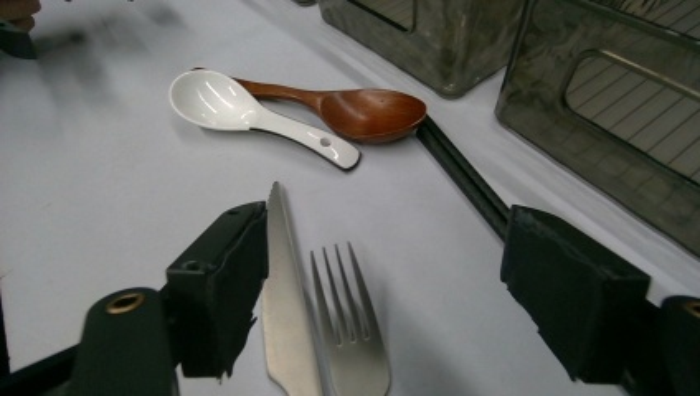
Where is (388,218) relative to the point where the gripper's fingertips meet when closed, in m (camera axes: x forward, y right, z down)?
(0.067, 0.011, 0.004)

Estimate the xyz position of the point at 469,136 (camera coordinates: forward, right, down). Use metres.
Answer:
(0.203, 0.068, -0.035)

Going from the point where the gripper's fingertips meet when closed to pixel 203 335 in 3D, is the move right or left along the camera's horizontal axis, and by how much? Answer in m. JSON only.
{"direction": "left", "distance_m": 0.036}

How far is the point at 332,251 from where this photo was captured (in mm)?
173

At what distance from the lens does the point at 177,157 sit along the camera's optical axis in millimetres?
225

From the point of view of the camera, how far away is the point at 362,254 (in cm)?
17.0

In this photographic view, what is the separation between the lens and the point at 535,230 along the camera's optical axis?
3.30 inches

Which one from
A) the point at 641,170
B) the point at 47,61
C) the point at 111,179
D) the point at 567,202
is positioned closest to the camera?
the point at 641,170

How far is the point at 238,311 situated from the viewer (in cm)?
7.8

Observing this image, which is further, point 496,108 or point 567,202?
point 496,108

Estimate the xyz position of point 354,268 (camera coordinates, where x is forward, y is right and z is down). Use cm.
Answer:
(16.4, 0.2, 3.2)

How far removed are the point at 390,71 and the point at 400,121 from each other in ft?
0.215

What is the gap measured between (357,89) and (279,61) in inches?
3.29

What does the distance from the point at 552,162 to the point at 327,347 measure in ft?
0.476

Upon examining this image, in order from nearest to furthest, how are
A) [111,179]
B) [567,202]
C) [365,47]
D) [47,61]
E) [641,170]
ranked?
[641,170] < [567,202] < [111,179] < [365,47] < [47,61]

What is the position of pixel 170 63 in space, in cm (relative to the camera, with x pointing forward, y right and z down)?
(28.9, -14.5, -10.9)

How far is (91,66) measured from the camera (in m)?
0.305

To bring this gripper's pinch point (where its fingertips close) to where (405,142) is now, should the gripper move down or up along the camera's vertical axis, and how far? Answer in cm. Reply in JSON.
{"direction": "up", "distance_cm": 3.8}

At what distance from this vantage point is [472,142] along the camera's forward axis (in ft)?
0.657

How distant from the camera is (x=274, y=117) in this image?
0.214 m

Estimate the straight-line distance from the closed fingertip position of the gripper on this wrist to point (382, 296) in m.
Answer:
0.058

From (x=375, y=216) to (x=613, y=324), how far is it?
0.123 metres

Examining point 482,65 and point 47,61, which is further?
point 47,61

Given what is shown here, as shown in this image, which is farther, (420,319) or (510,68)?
(510,68)

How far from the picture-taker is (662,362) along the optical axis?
0.057m

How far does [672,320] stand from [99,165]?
278 millimetres

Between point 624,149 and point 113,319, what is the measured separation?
0.596 feet
